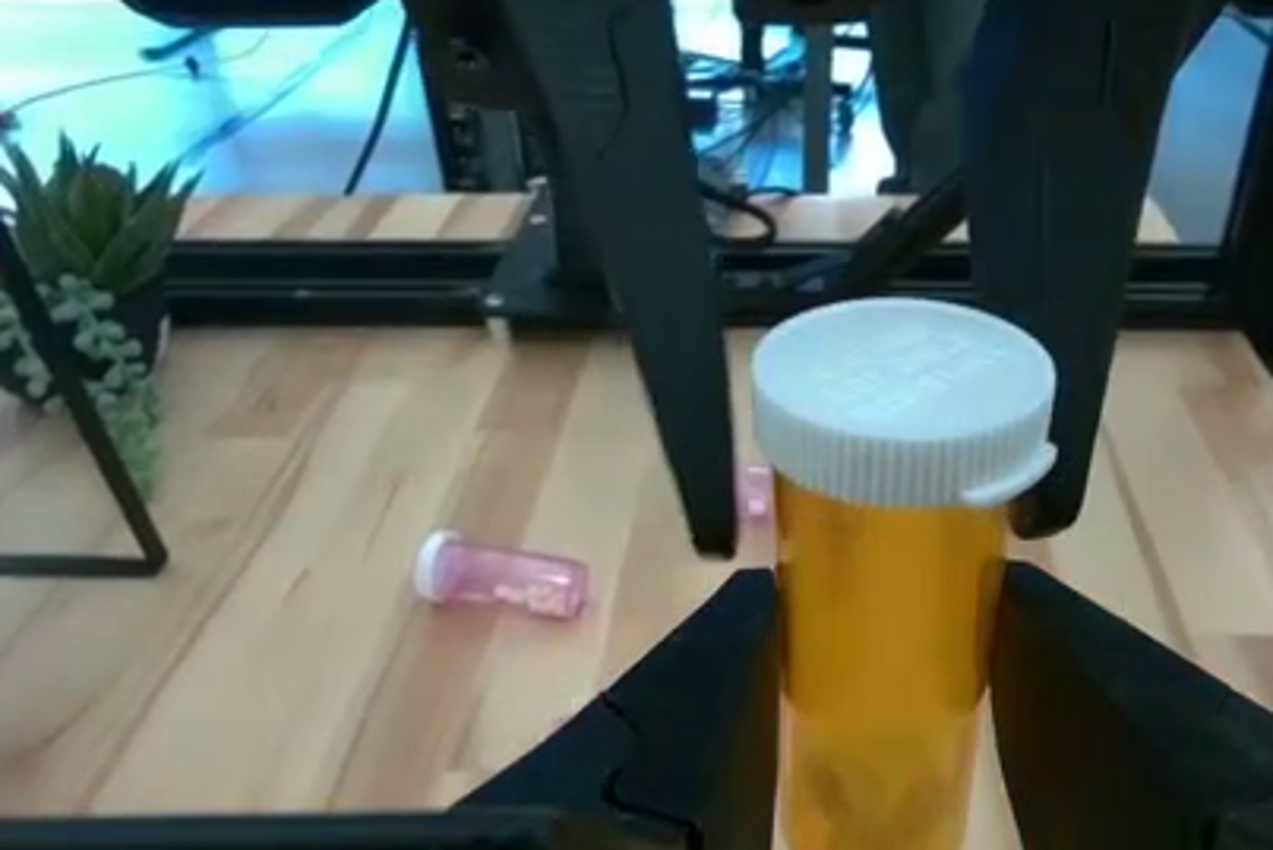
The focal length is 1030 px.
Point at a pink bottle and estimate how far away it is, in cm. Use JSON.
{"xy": [469, 573], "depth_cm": 39.5}
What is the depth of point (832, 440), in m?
0.08
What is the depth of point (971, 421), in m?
0.08
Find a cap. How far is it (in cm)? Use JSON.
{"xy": [904, 383], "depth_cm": 8.6}
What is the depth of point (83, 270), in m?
0.48
